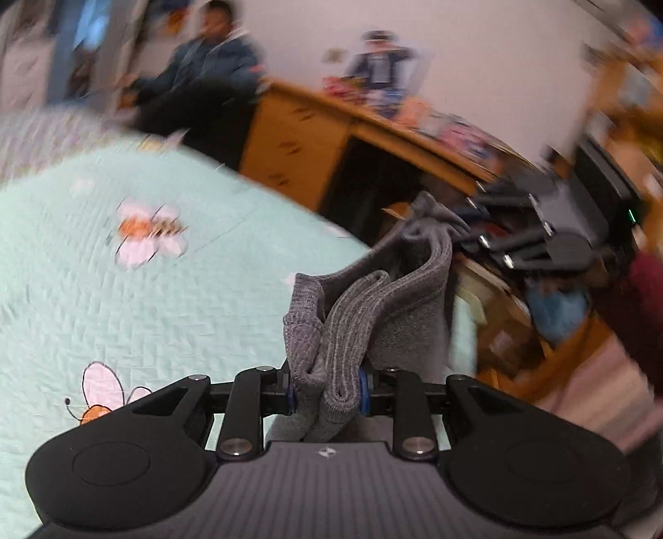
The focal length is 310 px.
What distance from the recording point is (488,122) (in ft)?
4.204

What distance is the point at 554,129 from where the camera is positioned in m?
1.161

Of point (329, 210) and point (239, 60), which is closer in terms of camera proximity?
point (239, 60)

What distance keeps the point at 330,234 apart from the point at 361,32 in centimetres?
141.5

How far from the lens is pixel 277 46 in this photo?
4.594 ft

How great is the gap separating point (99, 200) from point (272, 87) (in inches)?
36.26

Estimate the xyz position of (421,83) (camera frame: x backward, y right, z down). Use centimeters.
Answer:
(-130.1, 48.4, -101.1)

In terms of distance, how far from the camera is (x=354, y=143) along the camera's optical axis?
1135 millimetres

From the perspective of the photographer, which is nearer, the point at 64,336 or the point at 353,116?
the point at 64,336

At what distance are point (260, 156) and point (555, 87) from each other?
1588mm

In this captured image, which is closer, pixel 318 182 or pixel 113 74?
pixel 318 182

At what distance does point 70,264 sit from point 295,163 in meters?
1.015

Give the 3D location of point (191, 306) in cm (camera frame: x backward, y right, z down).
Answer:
(-32.7, -15.4, 3.0)

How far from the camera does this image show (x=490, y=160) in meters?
1.304

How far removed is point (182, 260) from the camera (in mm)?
381

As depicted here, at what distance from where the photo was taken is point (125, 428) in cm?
5.9

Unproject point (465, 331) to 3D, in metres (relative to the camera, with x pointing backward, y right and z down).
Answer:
(-0.502, 0.244, 0.090)

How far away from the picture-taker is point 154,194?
0.480 metres

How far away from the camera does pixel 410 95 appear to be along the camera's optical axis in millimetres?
1345

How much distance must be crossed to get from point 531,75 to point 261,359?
1796 mm

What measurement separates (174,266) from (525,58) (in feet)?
5.977

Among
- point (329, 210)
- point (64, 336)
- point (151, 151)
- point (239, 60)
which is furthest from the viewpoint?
point (329, 210)

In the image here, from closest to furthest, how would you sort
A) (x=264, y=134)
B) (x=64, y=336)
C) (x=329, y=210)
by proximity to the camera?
1. (x=64, y=336)
2. (x=264, y=134)
3. (x=329, y=210)
